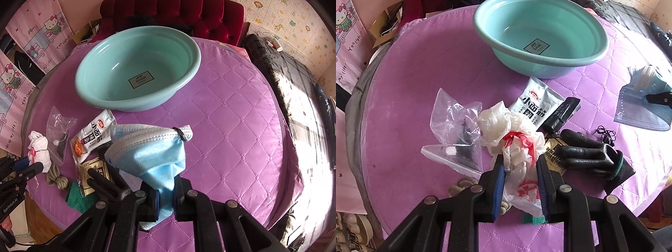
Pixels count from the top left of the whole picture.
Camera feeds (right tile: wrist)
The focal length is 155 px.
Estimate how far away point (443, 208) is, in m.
0.062
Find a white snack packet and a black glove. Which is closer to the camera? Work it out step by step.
White snack packet: pixel (537, 104), depth ≈ 25.8 cm
Black glove: pixel (590, 154), depth ≈ 21.5 cm
Depths: 21.5 < 25.8
Answer: black glove
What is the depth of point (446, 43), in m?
0.316
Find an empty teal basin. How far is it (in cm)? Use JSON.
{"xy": [540, 34], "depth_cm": 35.2}
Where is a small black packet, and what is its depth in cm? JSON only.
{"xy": [562, 112], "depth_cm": 25.0}
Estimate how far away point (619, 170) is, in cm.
19.9
